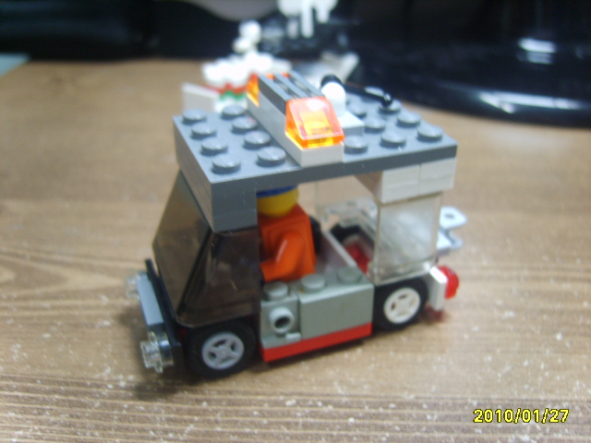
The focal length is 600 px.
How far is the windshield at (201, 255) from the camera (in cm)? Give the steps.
Edges: (181, 171), (181, 325)
Real size ≈ 3.1 cm
Size in the image = 325 - 171 = 154 px
Depth = focal length * real size / size in the image = 600 * 3.1 / 154 = 12.1 cm
